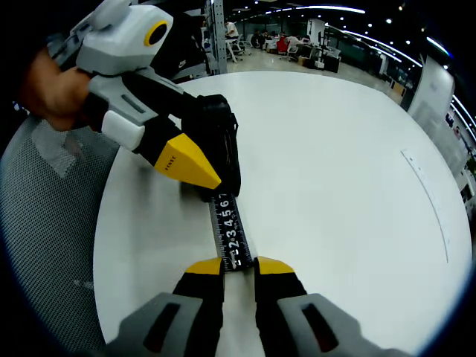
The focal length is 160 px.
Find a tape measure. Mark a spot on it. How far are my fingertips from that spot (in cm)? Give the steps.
Where the fingertips would meet: pixel (245, 255), depth ≈ 12.5 cm
Tape measure: pixel (228, 232), depth ≈ 12.7 cm
Ahead = object depth − fingertip depth = 12.7 − 12.5 = 0.2 cm
Right of the fingertips ≈ -1.4 cm
Down from the fingertips ≈ -2.1 cm
Total distance = √(ahead² + right² + down²) = √(0.2² + (-1.4)² + (-2.1)²) = 2.5 cm
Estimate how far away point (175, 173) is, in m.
0.11
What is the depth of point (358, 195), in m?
0.16
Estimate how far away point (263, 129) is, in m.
0.23
